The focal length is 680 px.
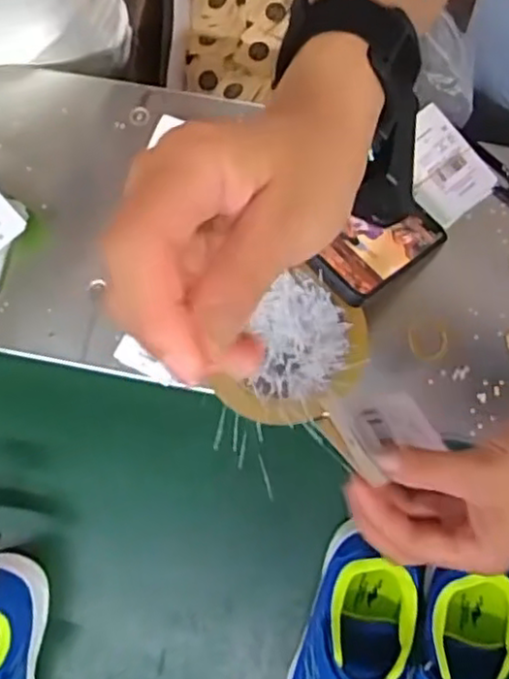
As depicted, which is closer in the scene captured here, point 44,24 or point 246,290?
point 246,290

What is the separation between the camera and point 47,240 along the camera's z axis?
57.3cm

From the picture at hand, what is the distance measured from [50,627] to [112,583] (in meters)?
0.054

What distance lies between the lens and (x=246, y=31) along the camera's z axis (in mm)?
734

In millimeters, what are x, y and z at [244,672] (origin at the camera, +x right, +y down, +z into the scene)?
(-4, 251, 535)

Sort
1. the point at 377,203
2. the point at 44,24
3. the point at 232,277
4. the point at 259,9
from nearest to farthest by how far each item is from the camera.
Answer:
1. the point at 232,277
2. the point at 377,203
3. the point at 44,24
4. the point at 259,9

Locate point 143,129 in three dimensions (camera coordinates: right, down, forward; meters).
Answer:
(-0.092, -0.179, 0.576)

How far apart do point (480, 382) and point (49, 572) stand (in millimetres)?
374

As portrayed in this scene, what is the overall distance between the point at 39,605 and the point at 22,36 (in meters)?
0.447

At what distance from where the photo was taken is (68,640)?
561 mm

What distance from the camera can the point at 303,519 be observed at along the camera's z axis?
603 millimetres

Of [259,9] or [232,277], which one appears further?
[259,9]

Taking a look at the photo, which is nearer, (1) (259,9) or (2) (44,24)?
(2) (44,24)

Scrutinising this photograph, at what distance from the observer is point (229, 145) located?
0.199m

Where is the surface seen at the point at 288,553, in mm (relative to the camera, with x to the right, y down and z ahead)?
(31, 180, 587)

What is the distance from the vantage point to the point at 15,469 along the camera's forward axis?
588mm

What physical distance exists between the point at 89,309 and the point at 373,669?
33.9 cm

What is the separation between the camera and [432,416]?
1.691ft

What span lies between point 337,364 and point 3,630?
314mm

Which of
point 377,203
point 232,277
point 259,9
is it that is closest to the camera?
point 232,277

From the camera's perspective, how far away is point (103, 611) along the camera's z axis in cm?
56.8

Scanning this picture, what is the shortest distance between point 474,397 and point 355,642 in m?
0.197

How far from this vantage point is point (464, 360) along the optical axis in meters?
0.521
